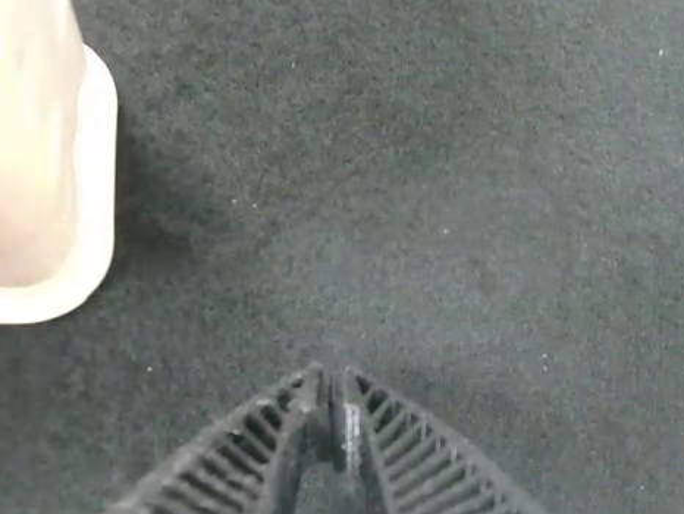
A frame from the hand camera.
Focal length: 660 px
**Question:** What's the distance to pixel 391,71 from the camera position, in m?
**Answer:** It's about 0.205 m away.

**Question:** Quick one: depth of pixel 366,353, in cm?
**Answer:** Around 17.5 cm.

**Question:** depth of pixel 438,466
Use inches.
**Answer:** The depth is 4.0 in.

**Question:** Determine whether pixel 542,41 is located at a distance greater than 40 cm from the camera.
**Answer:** Nope.

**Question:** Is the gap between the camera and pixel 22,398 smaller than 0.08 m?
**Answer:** Nope.

